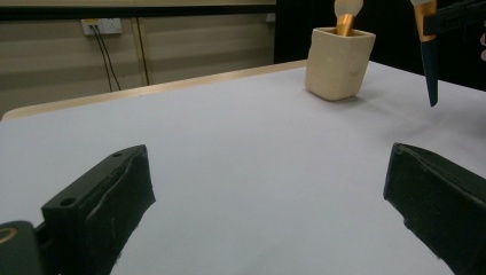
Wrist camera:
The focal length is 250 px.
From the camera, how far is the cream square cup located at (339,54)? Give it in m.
approx. 0.384 m

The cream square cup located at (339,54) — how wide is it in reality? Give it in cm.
approx. 9.7 cm

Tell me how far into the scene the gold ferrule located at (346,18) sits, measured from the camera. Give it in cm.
approx. 39.8 cm

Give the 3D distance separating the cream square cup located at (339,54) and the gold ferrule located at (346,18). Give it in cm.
approx. 6.6 cm

